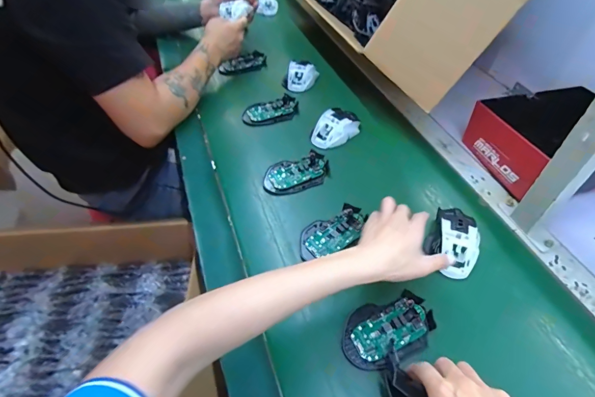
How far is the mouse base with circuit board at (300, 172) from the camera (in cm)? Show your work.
Edge pixels: (262, 185), (328, 161)
Real size ≈ 11.9 cm
Size in the image = √((328 - 262)² + (185 - 161)²) = 70 px
Focal length ≈ 330 px
Distance from the camera = focal length · real size / size in the image = 330 · 11.9 / 70 = 56.1 cm
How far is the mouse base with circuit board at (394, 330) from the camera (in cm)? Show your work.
Edge pixels: (343, 351), (432, 310)
Real size ≈ 11.9 cm
Size in the image = √((432 - 343)² + (351 - 310)²) = 98 px
Distance from the camera = focal length · real size / size in the image = 330 · 11.9 / 98 = 40.1 cm
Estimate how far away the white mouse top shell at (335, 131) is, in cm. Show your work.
Edge pixels: (312, 131), (360, 131)
Real size ≈ 9.0 cm
Size in the image = 360 - 312 = 48 px
Distance from the camera = focal length · real size / size in the image = 330 · 9.0 / 48 = 61.9 cm
